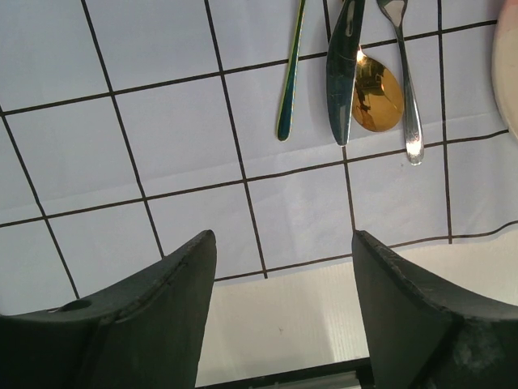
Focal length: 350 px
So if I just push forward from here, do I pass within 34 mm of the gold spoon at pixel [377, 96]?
No
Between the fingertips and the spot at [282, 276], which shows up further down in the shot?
The spot at [282, 276] is further down in the shot.
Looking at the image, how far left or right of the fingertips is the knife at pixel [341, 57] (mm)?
Maybe 41 mm right.
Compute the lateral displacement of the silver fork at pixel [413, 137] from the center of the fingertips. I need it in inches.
Maybe 4.0 in right.
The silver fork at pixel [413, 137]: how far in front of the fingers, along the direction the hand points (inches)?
Close to 5.1 in.
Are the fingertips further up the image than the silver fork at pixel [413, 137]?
No.
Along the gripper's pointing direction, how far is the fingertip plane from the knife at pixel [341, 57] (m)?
About 0.151 m, forward only.
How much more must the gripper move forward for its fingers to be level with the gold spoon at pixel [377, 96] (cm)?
Around 13.0 cm forward.
